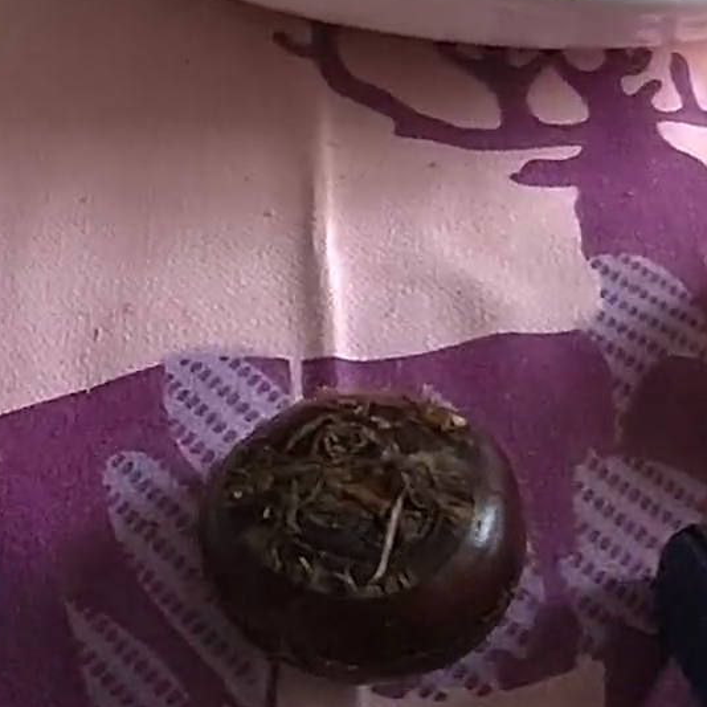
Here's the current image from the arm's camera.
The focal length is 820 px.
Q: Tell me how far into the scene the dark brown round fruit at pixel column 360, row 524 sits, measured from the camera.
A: 92 mm
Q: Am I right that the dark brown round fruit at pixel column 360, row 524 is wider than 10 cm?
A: no
